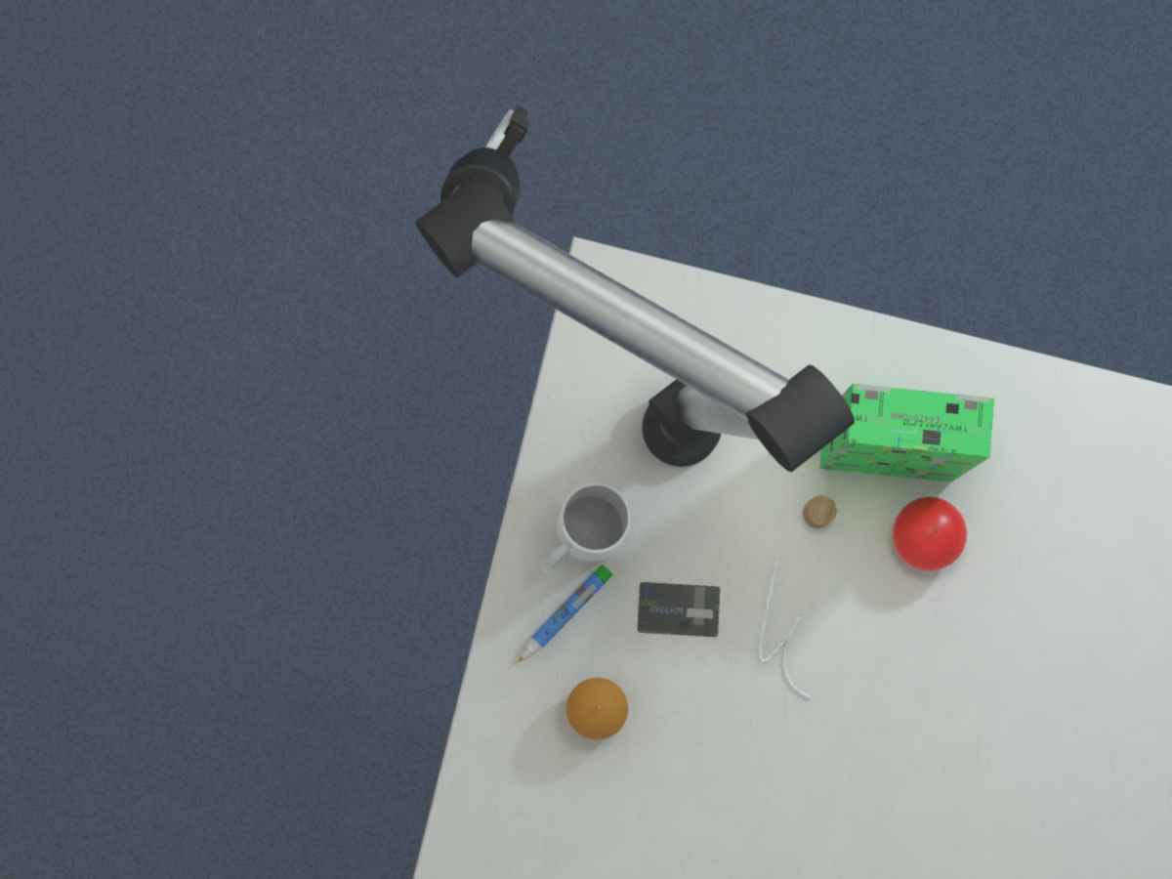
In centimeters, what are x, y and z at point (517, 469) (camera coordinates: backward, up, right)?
(-292.5, -3.2, -7.3)

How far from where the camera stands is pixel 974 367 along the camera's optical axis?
9.718 feet

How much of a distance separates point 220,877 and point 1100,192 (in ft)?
5.14

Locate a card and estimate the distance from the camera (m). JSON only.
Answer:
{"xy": [678, 609], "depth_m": 2.912}

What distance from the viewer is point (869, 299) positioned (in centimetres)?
388.7

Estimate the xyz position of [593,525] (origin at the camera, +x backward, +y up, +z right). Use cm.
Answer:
(-291.7, -9.2, 0.8)

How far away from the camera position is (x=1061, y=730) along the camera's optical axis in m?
2.92

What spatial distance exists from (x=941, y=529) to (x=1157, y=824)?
0.39 m

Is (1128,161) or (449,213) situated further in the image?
(1128,161)

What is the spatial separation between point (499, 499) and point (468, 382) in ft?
0.56

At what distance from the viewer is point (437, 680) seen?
378.9 centimetres

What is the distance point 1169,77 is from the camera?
12.959 feet

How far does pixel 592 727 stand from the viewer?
111.75 inches

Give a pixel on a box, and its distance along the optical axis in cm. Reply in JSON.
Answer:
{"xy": [911, 434], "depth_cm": 273.1}

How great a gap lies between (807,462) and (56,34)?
4.886 feet

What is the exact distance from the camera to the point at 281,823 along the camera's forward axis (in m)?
3.75

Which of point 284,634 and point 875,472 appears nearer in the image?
point 875,472

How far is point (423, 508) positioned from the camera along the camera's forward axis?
3.82 m

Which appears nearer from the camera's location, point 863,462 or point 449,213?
point 449,213
